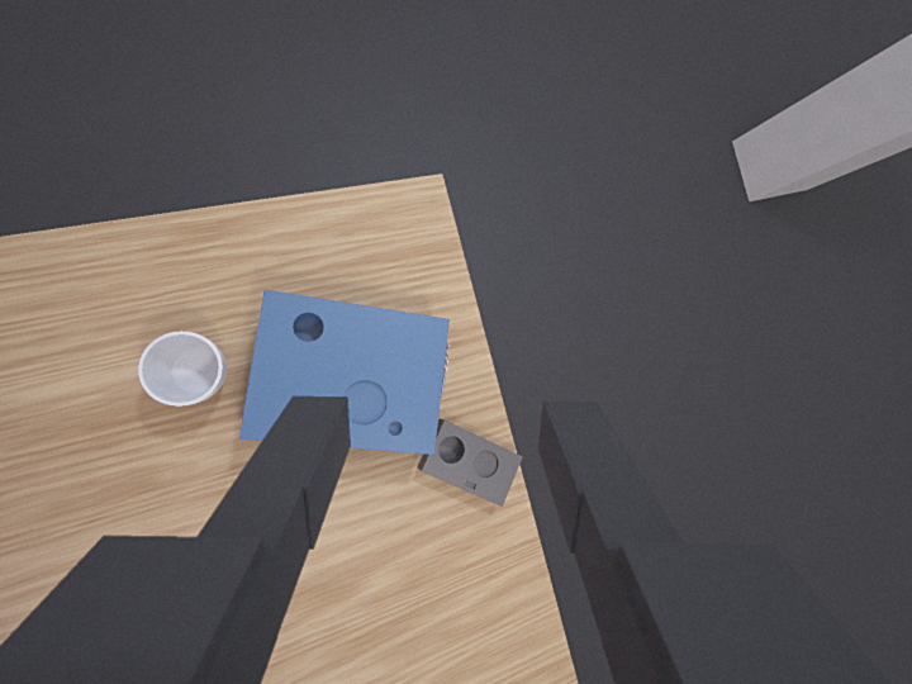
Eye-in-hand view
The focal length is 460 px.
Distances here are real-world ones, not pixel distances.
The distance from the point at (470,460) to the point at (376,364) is 151mm.
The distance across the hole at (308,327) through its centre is 27mm.
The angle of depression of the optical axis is 73°.
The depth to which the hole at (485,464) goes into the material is 5mm.
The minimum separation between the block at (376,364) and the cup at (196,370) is 24mm.
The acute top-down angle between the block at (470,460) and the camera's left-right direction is 25°.
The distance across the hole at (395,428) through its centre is 14mm.
